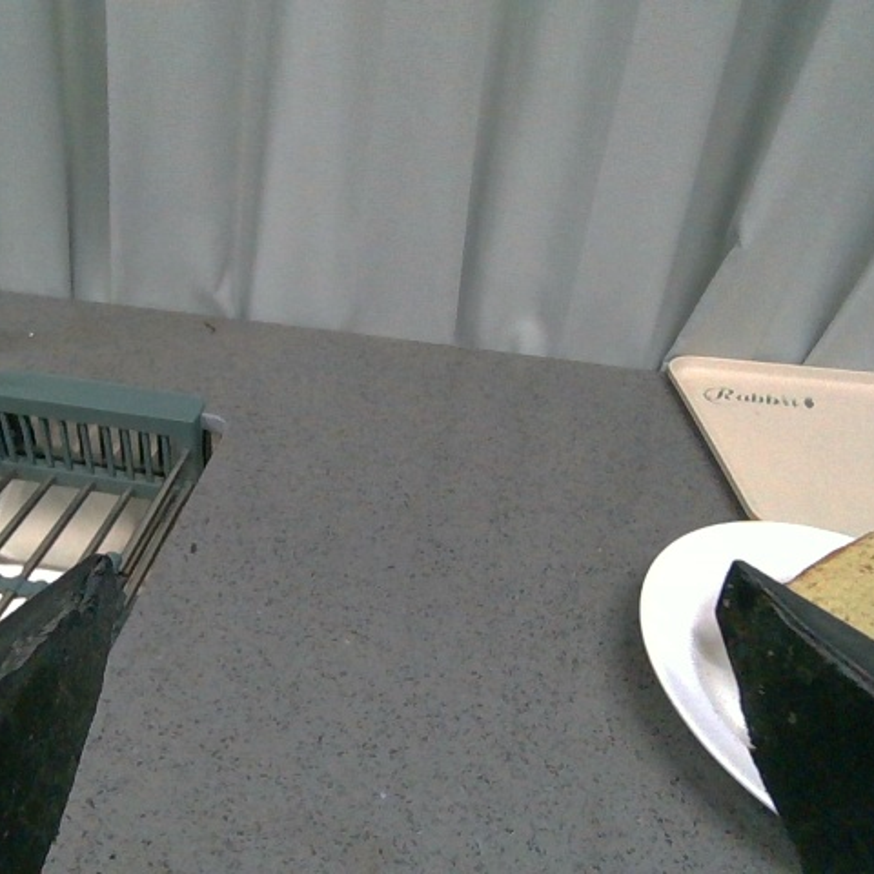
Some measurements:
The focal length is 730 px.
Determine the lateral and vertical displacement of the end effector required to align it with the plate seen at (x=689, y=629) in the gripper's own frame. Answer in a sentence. In gripper coordinates, pointing the fingers straight at the plate seen at (x=689, y=629) calls for a shift of 17.9 centimeters to the right and 21.6 centimeters down.
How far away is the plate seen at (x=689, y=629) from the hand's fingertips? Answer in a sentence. Measured at the fingertips, my distance to the plate seen at (x=689, y=629) is 35.2 centimeters.
